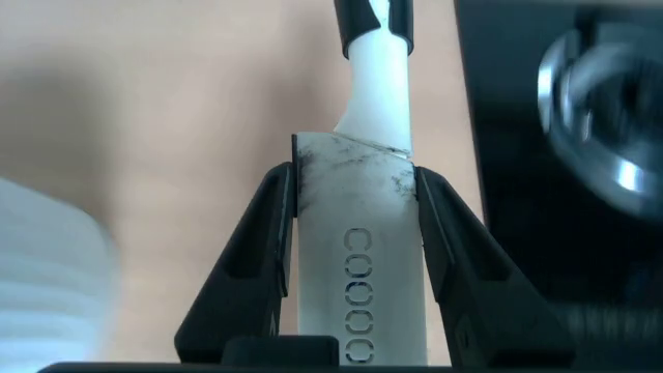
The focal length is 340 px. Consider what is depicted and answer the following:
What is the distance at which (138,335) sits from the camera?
11.04 inches

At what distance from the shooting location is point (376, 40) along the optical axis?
0.148 meters

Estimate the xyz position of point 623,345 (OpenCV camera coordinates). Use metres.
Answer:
(0.246, 0.134, 0.282)

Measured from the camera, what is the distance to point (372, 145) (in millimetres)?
138

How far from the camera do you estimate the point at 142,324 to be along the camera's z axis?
0.924ft

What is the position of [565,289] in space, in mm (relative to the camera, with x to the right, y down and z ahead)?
(206, 90, 294)

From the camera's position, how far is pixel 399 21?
0.502 feet

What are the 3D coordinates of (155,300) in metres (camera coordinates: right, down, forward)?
(-0.147, 0.097, 0.283)

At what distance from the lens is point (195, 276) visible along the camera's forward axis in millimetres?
282

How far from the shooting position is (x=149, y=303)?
0.284m

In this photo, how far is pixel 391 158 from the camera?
0.445 feet

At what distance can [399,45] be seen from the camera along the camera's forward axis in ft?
0.494
